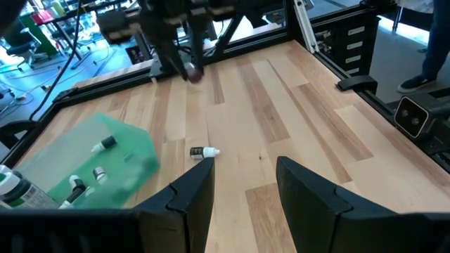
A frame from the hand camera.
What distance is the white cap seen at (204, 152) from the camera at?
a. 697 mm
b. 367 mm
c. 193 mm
b
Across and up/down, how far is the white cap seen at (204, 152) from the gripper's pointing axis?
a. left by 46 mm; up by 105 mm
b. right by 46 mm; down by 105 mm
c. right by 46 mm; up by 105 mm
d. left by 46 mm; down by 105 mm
d
